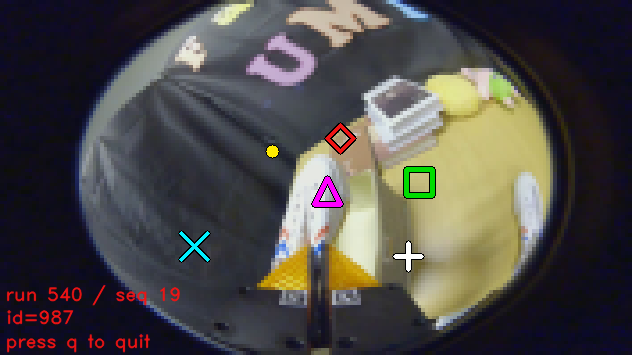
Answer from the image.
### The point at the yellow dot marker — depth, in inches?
In this image, the depth of the point at the yellow dot marker is roughly 38.2 inches.

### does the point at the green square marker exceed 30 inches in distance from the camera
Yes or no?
no

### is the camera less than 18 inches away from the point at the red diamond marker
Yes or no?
no

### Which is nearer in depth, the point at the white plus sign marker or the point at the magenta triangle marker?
Looking at the point at the white plus sign marker and the point at the magenta triangle marker, what sits nearer the lens is the point at the magenta triangle marker.

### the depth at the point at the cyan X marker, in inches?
The camera's distance to the point at the cyan X marker comes out to 19.4 inches.

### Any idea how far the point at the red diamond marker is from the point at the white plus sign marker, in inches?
Measured point to point, the point at the red diamond marker and the point at the white plus sign marker are 21.1 inches apart.

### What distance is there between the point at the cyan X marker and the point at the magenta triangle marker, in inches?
In the real scene, the point at the cyan X marker and the point at the magenta triangle marker are separated by 28.1 inches, point to point.

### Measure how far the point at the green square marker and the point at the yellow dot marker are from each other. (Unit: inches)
The Euclidean distance from the point at the green square marker to the point at the yellow dot marker measures 34.0 inches.

